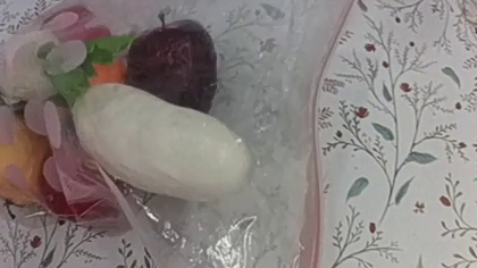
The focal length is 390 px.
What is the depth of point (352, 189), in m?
0.309
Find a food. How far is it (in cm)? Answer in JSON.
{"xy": [162, 148], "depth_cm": 21.9}
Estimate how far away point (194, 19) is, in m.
0.396
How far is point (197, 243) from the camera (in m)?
0.279
